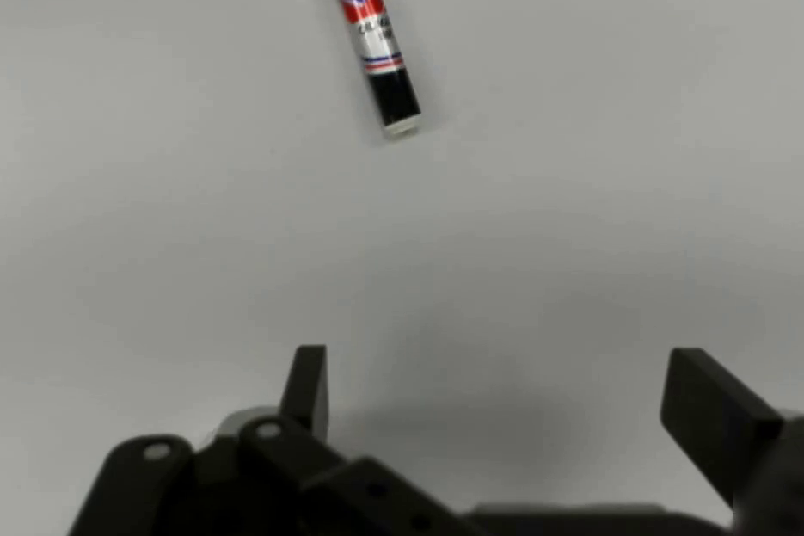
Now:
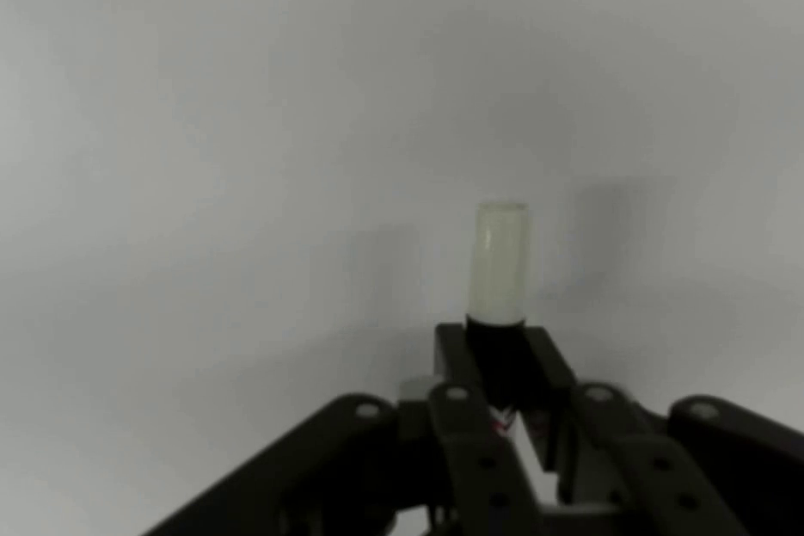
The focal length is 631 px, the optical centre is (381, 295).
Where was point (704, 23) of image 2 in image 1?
out of view
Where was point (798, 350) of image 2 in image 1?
[550, 45]
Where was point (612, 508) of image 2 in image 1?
on the gripper
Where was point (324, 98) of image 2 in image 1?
out of view
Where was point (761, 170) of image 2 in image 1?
out of view
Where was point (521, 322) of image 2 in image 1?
moved
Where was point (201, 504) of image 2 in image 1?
on the gripper
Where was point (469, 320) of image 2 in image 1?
moved
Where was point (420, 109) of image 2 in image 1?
out of view
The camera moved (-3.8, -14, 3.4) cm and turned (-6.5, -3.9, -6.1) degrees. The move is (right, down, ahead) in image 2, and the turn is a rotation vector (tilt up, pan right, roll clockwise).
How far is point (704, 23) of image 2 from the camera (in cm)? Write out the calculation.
In image 1: out of view, so can't triangulate
Depth ≈ 17.5 cm
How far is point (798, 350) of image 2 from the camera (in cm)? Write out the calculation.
In image 1: (550, 45)
Lens distortion: small
Without the rotation = (550, 45) rotated by (6.5, 3.9, 6.1) degrees = (639, -25)
Disparity in y = -25 - 350 = -375 px
Pixels from centre = -25 - 295 = -320 px
Depth = (focal length · move down - pixels from centre · move ahead) / disparity = (631 · (-14) - (-320) · 3.4) / (-375) = (-8834 - (-1088)) / (-375) = -7746 / (-375) = 20.7 cm
